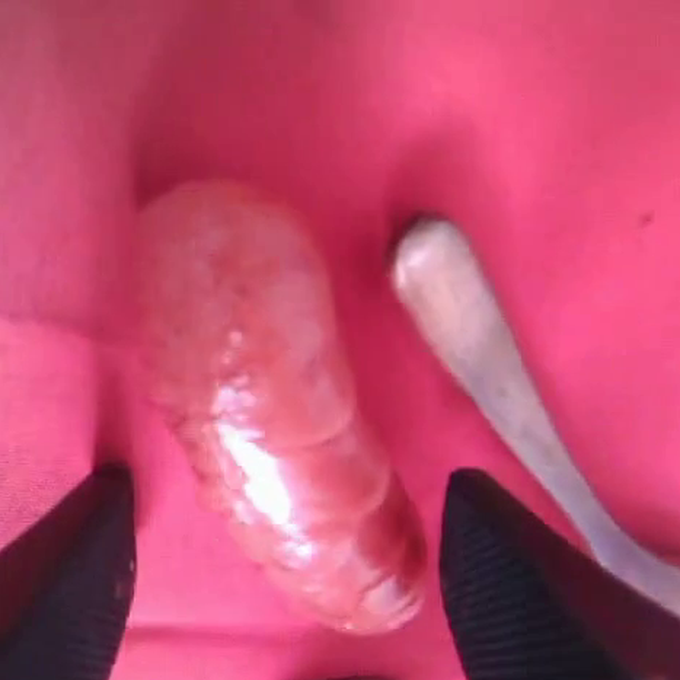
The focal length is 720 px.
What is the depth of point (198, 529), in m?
0.130
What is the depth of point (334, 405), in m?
0.100
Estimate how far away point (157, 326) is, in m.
0.095
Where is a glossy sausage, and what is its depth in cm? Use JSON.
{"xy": [251, 382], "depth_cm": 9.2}
